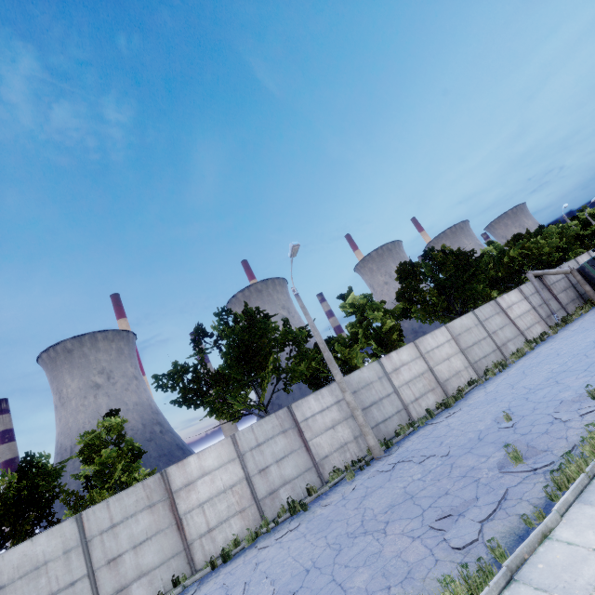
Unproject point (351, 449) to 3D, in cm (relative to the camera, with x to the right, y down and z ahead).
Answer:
(262, 732, 1432)

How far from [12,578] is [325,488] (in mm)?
10833

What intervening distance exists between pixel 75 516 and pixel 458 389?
18.2 metres

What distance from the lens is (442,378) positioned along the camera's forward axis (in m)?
17.5

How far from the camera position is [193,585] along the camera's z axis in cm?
984

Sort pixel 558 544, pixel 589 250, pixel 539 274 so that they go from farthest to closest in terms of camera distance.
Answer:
1. pixel 589 250
2. pixel 539 274
3. pixel 558 544

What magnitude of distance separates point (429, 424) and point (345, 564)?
28.9ft

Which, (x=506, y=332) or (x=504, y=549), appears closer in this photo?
(x=504, y=549)

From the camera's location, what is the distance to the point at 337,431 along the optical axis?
14.5 meters

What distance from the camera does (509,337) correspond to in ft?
66.9

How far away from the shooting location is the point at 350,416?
15.0m

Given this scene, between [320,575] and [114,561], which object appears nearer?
[320,575]

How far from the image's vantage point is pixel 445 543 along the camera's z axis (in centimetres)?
605

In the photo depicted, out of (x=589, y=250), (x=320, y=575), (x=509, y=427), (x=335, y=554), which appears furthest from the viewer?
(x=589, y=250)

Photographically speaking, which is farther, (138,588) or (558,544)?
(138,588)

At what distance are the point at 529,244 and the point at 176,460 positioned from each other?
3283 inches

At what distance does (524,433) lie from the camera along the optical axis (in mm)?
8828

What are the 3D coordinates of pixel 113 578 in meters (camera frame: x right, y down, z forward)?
(-6.33, 9.70, 10.26)

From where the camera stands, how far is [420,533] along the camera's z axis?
22.2ft

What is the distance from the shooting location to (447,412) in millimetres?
14836

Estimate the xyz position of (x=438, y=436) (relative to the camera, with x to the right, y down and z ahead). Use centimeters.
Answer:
(577, 570, 1220)

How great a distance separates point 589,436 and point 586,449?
0.60 m

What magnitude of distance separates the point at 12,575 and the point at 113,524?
2.91 meters
